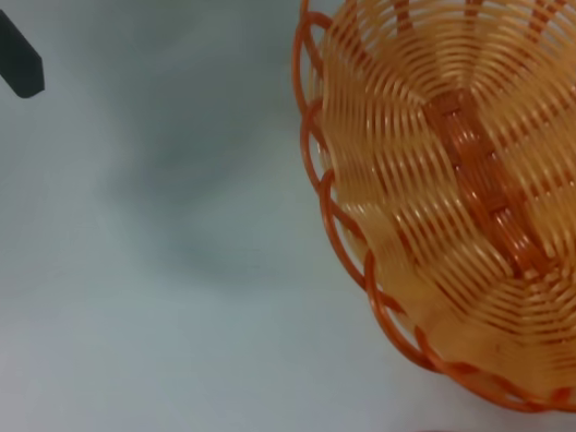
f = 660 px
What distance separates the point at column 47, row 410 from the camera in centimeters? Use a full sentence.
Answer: The depth at the point at column 47, row 410 is 23.6 centimetres.
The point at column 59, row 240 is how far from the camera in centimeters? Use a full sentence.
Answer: Along the camera's viewing axis, the point at column 59, row 240 is 26.0 centimetres out.
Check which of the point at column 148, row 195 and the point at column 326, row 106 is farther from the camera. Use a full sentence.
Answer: Between the point at column 148, row 195 and the point at column 326, row 106, the one lying at greater depth is the point at column 148, row 195.
